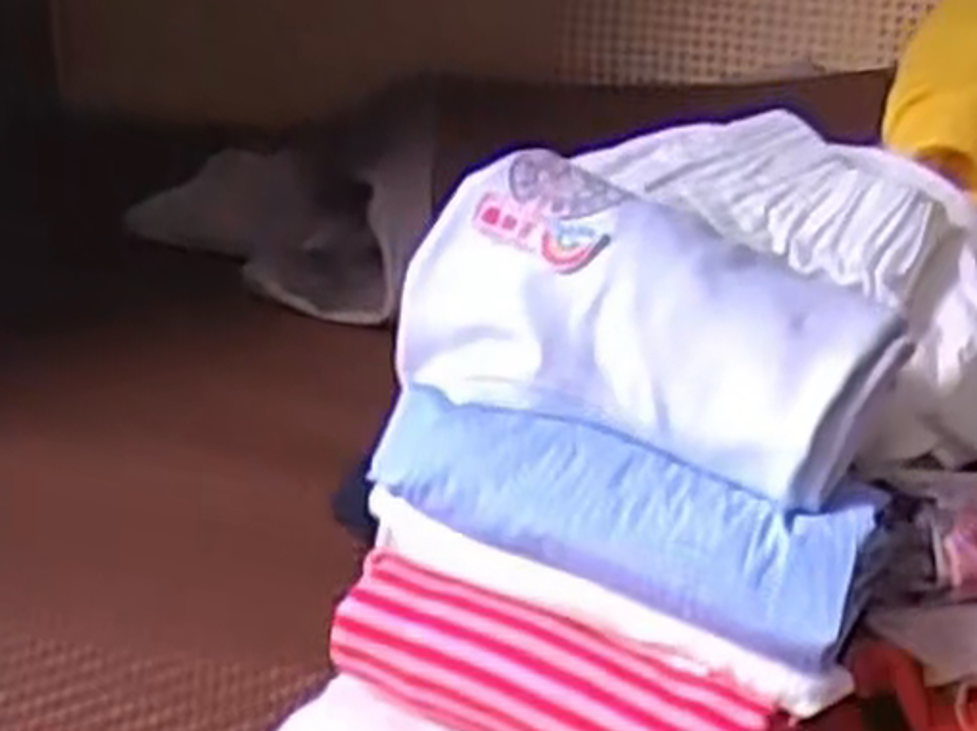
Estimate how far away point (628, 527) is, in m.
0.609
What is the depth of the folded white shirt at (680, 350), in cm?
64.9
